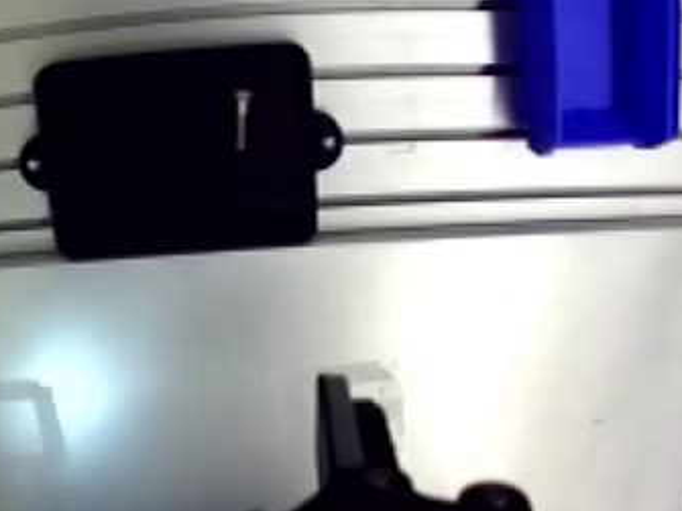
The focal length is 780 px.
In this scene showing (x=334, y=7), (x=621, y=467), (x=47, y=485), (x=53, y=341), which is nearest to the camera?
(x=334, y=7)

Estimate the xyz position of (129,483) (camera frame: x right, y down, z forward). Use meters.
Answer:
(-0.190, 0.206, 0.667)

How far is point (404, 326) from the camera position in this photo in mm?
638

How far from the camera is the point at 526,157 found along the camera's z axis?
606 millimetres

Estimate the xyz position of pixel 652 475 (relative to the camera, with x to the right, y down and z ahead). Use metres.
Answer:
(0.324, 0.219, 0.733)

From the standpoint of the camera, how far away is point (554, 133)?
0.530 m

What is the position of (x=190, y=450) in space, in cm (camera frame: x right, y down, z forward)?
(-13.1, 17.1, 66.0)

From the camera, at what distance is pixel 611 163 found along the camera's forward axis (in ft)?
2.020

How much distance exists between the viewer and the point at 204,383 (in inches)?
25.07

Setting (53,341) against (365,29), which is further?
(53,341)

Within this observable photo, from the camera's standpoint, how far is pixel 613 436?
70.7cm

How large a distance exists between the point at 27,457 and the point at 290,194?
33.7 centimetres

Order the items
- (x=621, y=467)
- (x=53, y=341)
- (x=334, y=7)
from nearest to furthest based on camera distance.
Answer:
(x=334, y=7) → (x=53, y=341) → (x=621, y=467)

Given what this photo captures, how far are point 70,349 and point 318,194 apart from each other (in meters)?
0.239

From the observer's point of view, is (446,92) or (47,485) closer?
(446,92)

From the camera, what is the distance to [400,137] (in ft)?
1.944

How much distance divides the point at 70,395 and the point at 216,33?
1.062 ft

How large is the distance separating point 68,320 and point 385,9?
347 mm

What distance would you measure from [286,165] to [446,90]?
134 millimetres

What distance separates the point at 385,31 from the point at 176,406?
0.349m

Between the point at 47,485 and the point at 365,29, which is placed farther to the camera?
the point at 47,485

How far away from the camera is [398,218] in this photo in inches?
24.19

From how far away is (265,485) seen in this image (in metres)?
0.682
